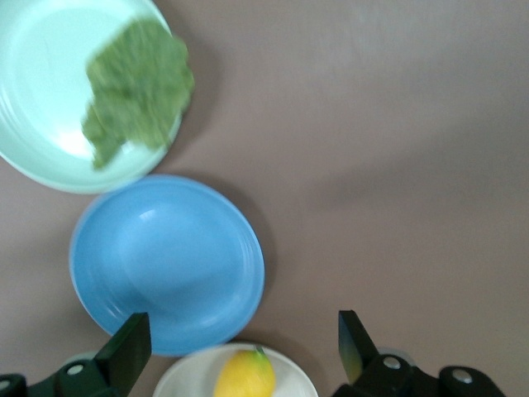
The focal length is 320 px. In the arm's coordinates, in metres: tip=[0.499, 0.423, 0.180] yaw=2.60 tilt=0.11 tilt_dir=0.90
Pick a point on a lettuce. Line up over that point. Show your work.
Lettuce: pixel (136, 87)
Where the gripper would land: (257, 216)
Offset right in the image ≈ -0.110 m
Offset up in the image ≈ 0.131 m
Image right, in the arm's axes = (cos(yaw), sin(yaw)) = (cos(2.60), sin(2.60)) = (-0.857, 0.516)
Image up, in the arm's axes = (-sin(yaw), cos(yaw)) = (-0.516, -0.857)
Move = offset right * image right + offset up * image up = -0.110 * (-0.857, 0.516) + 0.131 * (-0.516, -0.857) = (0.027, -0.169) m
Target = tip + move = (0.499, 0.423) + (0.027, -0.169) = (0.526, 0.254) m
Distance to move = sqrt(0.027^2 + (-0.169)^2) = 0.171 m
Lined up to begin with (within 0.02 m)? 0.171 >= 0.02, so no
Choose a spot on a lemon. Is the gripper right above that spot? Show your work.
Lemon: pixel (244, 374)
Where the gripper would land: (257, 216)
Offset right in the image ≈ -0.014 m
Offset up in the image ≈ -0.160 m
Image right, in the arm's axes = (cos(yaw), sin(yaw)) = (cos(2.60), sin(2.60)) = (-0.857, 0.516)
Image up, in the arm's axes = (-sin(yaw), cos(yaw)) = (-0.516, -0.857)
Move = offset right * image right + offset up * image up = -0.014 * (-0.857, 0.516) + (-0.160) * (-0.516, -0.857) = (0.095, 0.130) m
Target = tip + move = (0.499, 0.423) + (0.095, 0.130) = (0.594, 0.553) m
Distance to move = sqrt(0.095^2 + 0.130^2) = 0.161 m
Lined up (within 0.02 m)? 0.161 >= 0.02, so no
